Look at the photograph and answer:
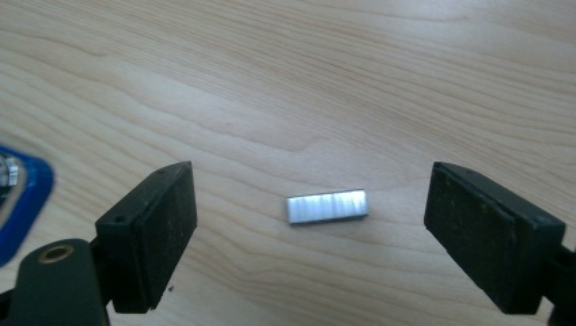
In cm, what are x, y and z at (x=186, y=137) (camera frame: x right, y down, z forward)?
(-5.3, -1.3, 15.4)

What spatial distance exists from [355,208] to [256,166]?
52mm

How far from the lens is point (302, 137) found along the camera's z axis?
15.1cm

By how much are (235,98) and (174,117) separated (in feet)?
0.112

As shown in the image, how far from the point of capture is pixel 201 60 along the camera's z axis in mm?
166

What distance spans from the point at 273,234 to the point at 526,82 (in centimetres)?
15.2

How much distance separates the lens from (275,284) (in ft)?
0.439

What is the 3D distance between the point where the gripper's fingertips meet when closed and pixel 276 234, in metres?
0.041

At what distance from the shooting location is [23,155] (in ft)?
0.494

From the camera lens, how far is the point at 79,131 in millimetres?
159

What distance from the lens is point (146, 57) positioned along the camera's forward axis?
16.8 cm

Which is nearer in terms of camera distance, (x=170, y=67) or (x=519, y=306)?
(x=519, y=306)

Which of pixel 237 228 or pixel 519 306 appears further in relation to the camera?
pixel 237 228

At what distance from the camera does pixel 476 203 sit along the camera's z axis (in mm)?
74

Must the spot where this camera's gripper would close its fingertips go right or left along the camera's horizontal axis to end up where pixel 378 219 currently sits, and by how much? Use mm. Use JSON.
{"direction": "right", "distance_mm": 34}

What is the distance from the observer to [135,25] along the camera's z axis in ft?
0.572

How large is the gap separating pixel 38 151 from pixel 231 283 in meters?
0.126

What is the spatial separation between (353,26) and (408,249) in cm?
12.2

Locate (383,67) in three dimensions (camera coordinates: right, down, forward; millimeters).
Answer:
(52, -52, 159)

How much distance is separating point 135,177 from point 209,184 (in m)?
0.039

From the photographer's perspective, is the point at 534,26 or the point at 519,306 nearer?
the point at 519,306

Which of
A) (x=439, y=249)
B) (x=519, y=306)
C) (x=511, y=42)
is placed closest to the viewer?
(x=519, y=306)

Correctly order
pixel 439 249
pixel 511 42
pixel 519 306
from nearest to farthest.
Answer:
pixel 519 306 < pixel 439 249 < pixel 511 42

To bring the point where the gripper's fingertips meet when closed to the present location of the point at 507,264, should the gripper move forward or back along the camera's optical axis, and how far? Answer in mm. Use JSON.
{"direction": "back", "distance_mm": 46}

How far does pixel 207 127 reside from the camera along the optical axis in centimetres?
15.5

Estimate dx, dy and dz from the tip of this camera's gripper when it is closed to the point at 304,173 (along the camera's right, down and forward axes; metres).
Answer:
(0.000, -0.001, 0.034)

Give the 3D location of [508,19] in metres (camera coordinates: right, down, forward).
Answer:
(0.123, -0.079, 0.163)
